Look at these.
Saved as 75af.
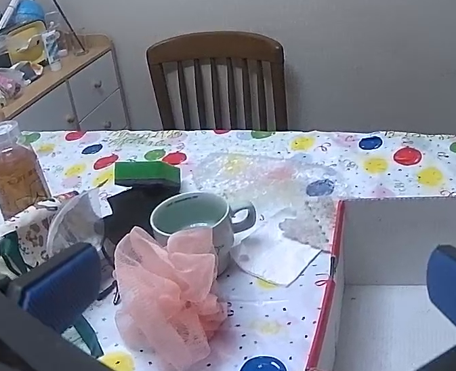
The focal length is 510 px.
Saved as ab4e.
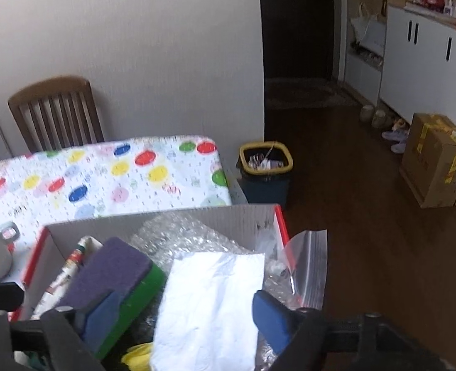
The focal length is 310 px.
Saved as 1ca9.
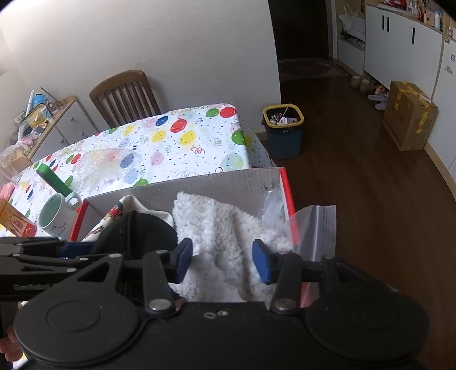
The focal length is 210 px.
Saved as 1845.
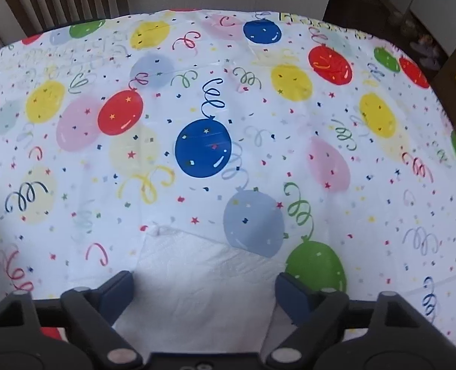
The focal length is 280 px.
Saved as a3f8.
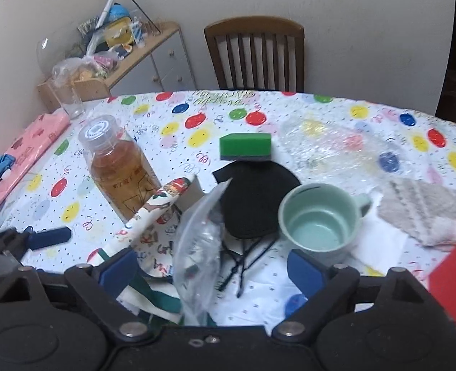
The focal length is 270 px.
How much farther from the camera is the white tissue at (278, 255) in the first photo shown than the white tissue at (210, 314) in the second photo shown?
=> 35 cm
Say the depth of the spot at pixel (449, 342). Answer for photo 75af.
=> 41 cm
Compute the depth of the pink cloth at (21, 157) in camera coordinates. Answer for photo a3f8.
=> 58 cm
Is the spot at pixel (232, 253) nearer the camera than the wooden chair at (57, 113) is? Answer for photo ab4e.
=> yes
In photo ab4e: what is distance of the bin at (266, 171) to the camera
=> 131 cm
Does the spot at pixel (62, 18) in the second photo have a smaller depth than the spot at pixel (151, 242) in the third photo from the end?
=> no
